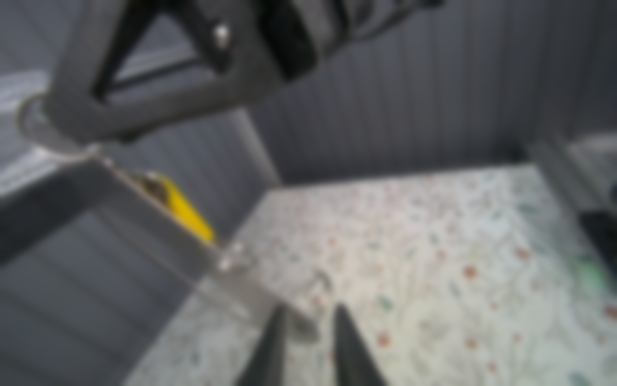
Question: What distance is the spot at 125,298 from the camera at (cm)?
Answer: about 45.9 centimeters

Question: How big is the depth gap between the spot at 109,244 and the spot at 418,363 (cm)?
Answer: about 16.8 centimeters

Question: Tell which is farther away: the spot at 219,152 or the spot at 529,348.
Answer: the spot at 219,152

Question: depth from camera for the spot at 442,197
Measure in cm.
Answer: about 46.2 centimeters

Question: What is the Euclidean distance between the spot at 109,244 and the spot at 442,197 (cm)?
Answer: about 69.9 centimeters

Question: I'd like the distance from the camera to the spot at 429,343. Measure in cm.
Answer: about 28.4 centimeters

